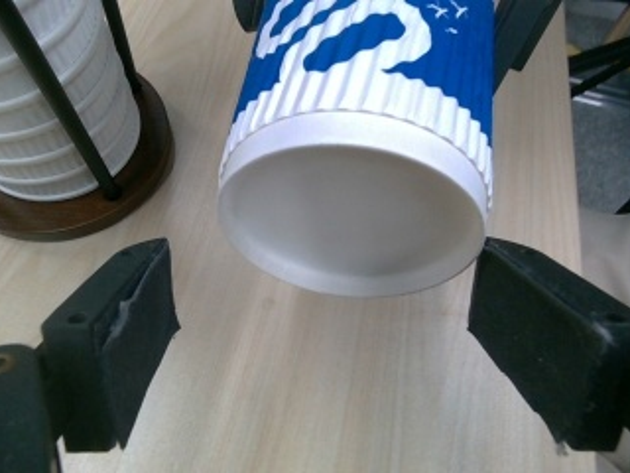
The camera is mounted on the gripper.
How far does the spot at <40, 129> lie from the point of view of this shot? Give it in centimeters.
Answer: 14.5 cm
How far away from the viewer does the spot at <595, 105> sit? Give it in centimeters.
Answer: 117.4 cm
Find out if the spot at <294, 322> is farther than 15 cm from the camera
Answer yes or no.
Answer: Yes
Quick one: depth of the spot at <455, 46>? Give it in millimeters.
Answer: 85 mm
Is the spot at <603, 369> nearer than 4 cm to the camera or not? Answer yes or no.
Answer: No
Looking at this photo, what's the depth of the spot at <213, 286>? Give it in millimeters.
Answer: 191 mm
